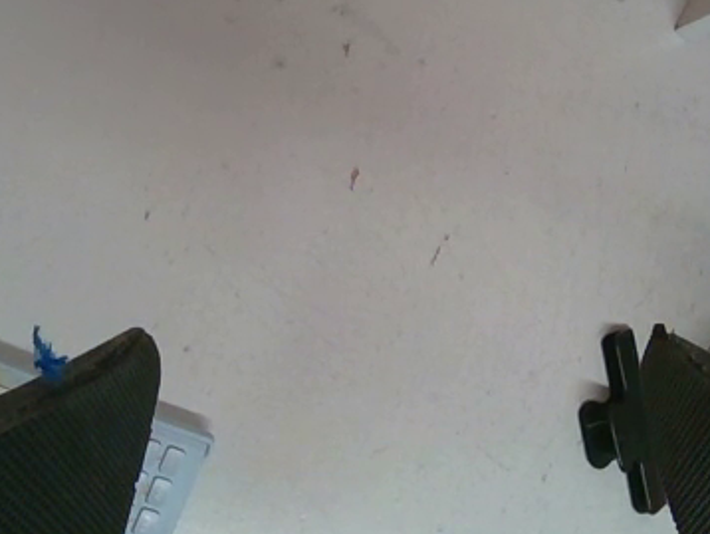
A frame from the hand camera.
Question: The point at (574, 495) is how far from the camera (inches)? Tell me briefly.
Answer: From the lens, the point at (574, 495) is about 16.1 inches away.

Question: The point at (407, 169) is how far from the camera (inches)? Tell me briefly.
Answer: From the lens, the point at (407, 169) is about 15.2 inches away.

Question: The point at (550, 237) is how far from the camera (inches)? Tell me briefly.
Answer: From the lens, the point at (550, 237) is about 16.2 inches away.

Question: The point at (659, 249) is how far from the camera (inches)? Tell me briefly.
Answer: From the lens, the point at (659, 249) is about 17.1 inches away.

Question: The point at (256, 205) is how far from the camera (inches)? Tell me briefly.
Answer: From the lens, the point at (256, 205) is about 14.1 inches away.

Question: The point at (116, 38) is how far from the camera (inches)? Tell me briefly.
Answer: From the lens, the point at (116, 38) is about 13.5 inches away.

